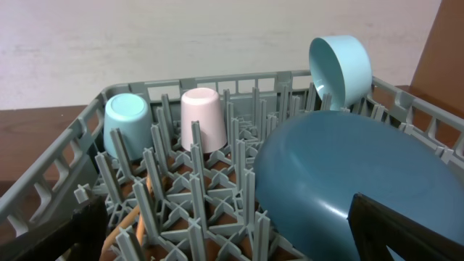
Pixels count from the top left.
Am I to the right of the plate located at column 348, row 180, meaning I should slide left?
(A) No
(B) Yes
A
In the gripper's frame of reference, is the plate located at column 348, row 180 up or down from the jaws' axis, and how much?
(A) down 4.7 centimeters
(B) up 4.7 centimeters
A
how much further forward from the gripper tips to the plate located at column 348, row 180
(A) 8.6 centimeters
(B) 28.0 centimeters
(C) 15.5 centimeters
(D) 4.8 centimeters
A
